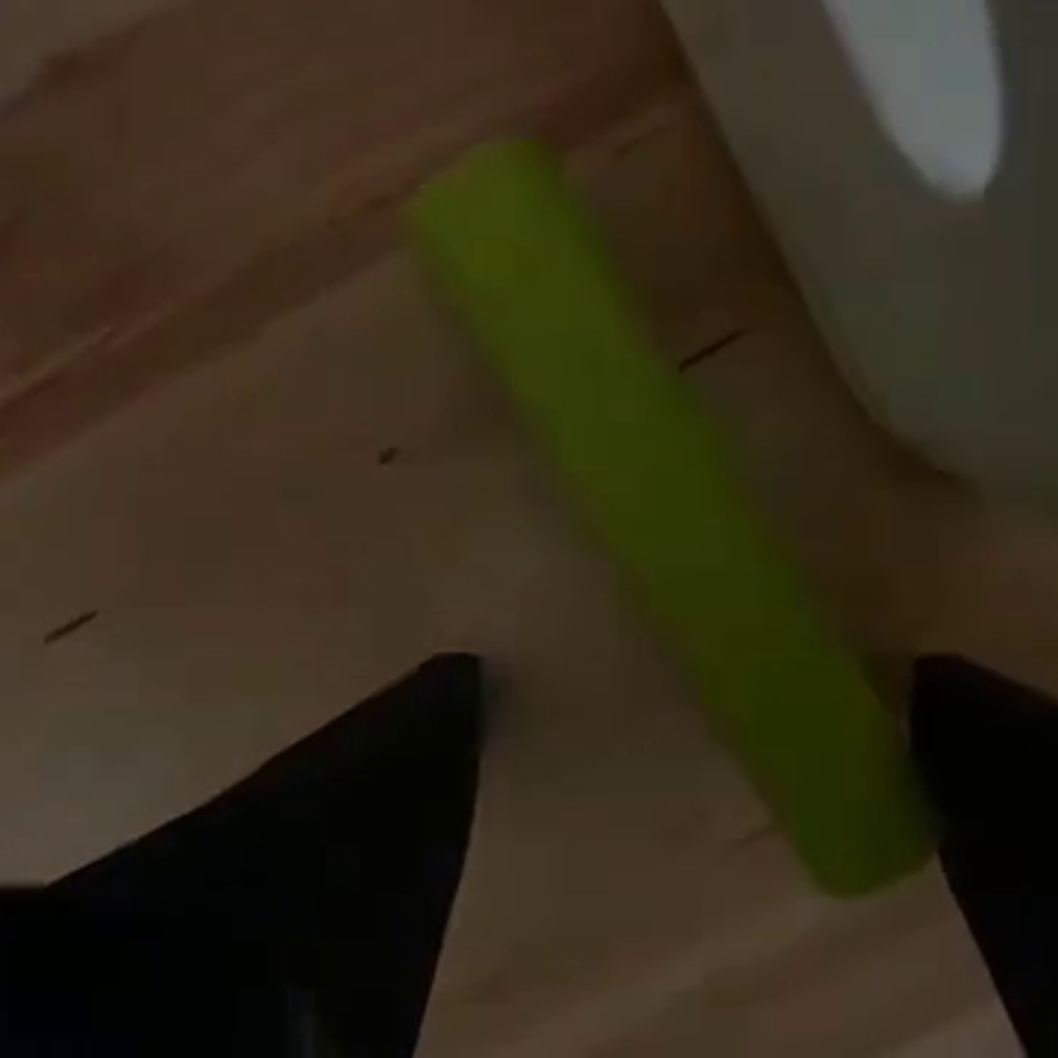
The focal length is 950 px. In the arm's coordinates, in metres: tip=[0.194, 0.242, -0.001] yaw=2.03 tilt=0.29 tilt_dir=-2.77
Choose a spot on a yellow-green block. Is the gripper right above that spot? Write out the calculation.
Yellow-green block: at (653, 504)
Spot straight below the gripper: (703, 703)
Error right in the picture ≈ -0.006 m
Error up in the picture ≈ 0.023 m
Picture right, in the arm's axes = (cos(yaw), sin(yaw)) = (cos(2.03), sin(2.03)) = (-0.443, 0.896)
Picture up, in the arm's axes = (-sin(yaw), cos(yaw)) = (-0.896, -0.443)
Move = error right * picture right + error up * picture up = -0.006 * (-0.443, 0.896) + 0.023 * (-0.896, -0.443) = (-0.018, -0.016) m
Goal = tip + move = (0.194, 0.242) + (-0.018, -0.016) = (0.176, 0.226) m
Distance to move = sqrt((-0.018)^2 + (-0.016)^2) = 0.024 m
Lined up (within 0.02 m)? 0.024 >= 0.02, so no
